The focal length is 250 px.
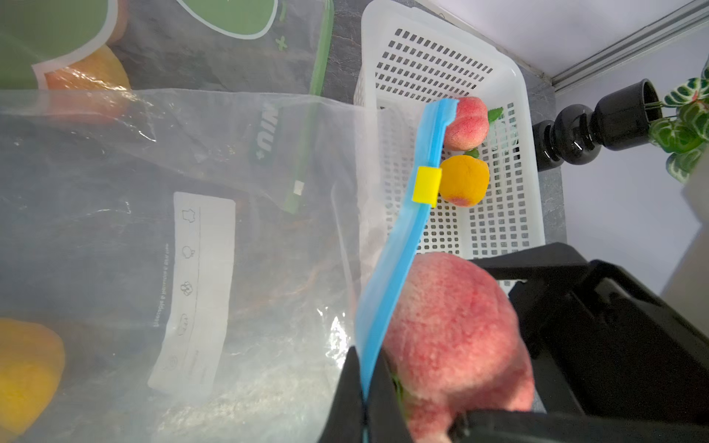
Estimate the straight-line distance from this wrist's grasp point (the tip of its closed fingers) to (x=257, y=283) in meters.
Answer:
0.203

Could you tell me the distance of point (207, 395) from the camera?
236mm

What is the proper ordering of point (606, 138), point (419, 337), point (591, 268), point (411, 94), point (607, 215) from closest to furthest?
point (419, 337) < point (591, 268) < point (411, 94) < point (606, 138) < point (607, 215)

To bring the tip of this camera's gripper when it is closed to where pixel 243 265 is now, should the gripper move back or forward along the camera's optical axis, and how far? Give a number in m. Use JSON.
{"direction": "forward", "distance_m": 0.167}

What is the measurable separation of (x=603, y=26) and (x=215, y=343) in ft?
2.750

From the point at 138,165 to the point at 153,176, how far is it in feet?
0.046

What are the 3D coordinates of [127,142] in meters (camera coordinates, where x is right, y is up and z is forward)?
(-0.212, 0.065, 0.228)

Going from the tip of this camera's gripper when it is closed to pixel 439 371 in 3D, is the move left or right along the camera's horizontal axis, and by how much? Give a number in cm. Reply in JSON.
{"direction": "right", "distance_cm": 2.4}

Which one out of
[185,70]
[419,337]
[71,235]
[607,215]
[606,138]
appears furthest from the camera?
[607,215]

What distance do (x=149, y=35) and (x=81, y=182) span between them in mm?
147

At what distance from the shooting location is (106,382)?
0.207 metres

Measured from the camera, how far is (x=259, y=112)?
11.17 inches

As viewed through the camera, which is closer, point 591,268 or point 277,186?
point 591,268

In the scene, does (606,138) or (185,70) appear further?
(606,138)

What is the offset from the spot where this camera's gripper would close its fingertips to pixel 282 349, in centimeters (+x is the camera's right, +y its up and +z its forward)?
(-8.2, -8.3, 17.6)

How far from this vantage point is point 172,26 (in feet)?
0.830

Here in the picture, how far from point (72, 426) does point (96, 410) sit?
1.5 cm

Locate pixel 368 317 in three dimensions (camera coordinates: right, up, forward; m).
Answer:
(0.003, -0.029, 0.077)

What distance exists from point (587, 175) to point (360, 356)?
71.9 cm

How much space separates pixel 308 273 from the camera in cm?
29.2

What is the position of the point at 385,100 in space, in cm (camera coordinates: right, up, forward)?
(4.1, 16.1, 36.3)

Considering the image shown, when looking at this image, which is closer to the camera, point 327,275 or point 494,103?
point 327,275

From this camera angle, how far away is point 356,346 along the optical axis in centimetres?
8.0

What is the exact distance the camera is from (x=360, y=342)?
3.05 inches

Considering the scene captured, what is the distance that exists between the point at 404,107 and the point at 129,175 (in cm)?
34.2

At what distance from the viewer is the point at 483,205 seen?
1.251 ft

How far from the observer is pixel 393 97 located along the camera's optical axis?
36.2 centimetres
